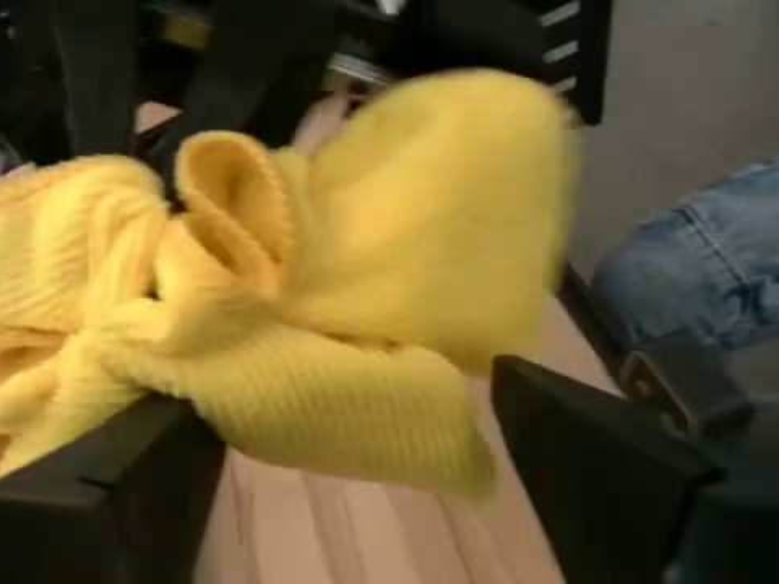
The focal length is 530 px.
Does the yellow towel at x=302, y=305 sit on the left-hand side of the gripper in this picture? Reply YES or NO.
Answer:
YES
